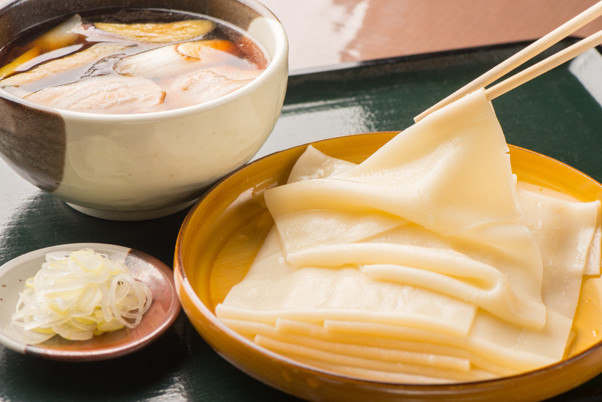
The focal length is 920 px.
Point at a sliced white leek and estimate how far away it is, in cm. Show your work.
Location: (79, 297)
Endpoints: (16, 308), (147, 287)
Apparent size = sqrt((147 - 16)^2 + (308 - 287)^2) = 133 px
Physical size: about 6.4 cm
Depth = focal length * physical size / apparent size = 920 * 6.4 / 133 = 44.3 cm
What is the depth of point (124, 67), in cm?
53.3
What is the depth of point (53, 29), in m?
0.572
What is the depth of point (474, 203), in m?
0.477
